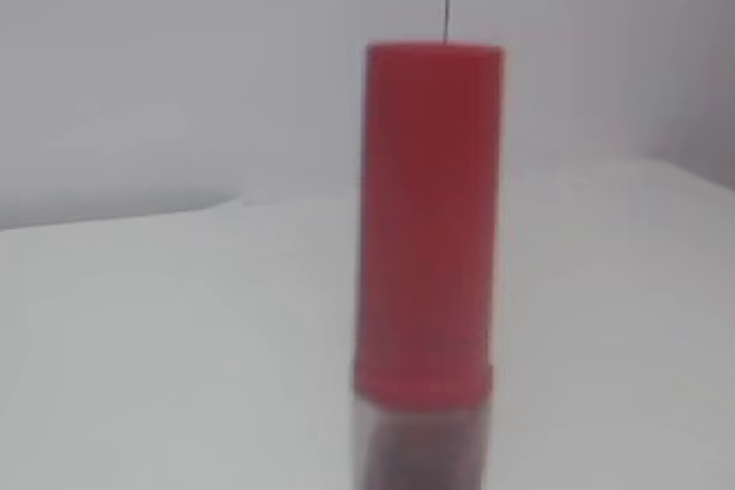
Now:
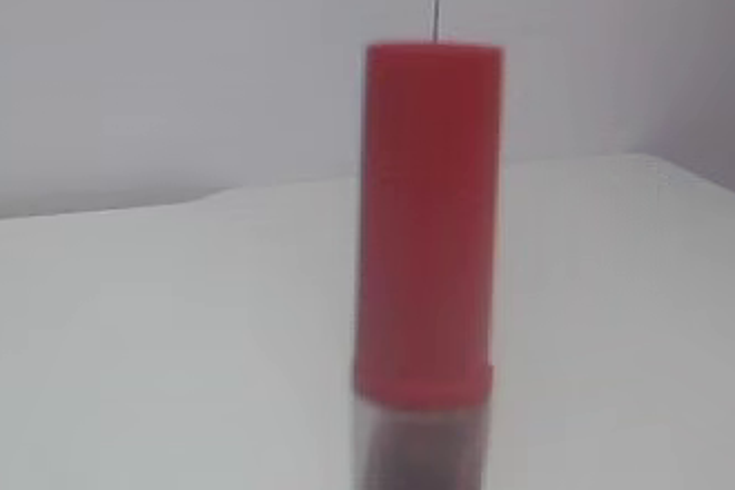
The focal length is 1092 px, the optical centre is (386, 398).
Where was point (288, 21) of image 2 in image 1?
[299, 29]
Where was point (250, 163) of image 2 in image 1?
[263, 169]
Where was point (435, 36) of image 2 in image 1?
[444, 39]
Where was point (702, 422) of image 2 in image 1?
[708, 420]
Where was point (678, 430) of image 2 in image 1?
[684, 429]
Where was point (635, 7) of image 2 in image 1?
[641, 12]
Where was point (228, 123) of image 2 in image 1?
[241, 130]
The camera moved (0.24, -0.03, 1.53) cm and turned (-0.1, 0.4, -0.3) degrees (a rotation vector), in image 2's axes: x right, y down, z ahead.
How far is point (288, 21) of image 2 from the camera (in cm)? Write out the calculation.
Same point in image 1: (299, 29)
Lens distortion: small
Without the rotation = (299, 29) rotated by (0.1, -0.4, 0.3) degrees = (293, 26)
Parallax in x = 293 - 288 = 5 px, too small to triangulate
Depth ≈ 82.9 cm
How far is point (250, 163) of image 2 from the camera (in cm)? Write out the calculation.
Same point in image 1: (263, 169)
Lens distortion: small
Without the rotation = (263, 169) rotated by (0.1, -0.4, 0.3) degrees = (256, 166)
Parallax in x = 256 - 250 = 6 px, too small to triangulate
Depth ≈ 87.2 cm
